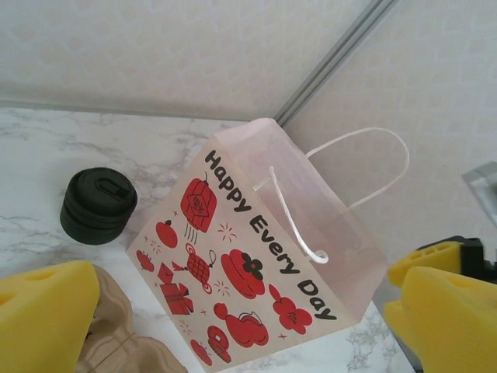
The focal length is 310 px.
Taking the top-left corner as the origin, which would have the maximum y pixel coordinate, the black lid or the brown pulp cup carrier?
=> the brown pulp cup carrier
If objects were handed over in order from the top of the image to the bottom, which of the black lid or the brown pulp cup carrier would be handed over first?
=> the black lid
Going by the picture, should the black lid be shifted left or right to make it more off-centre?
=> left
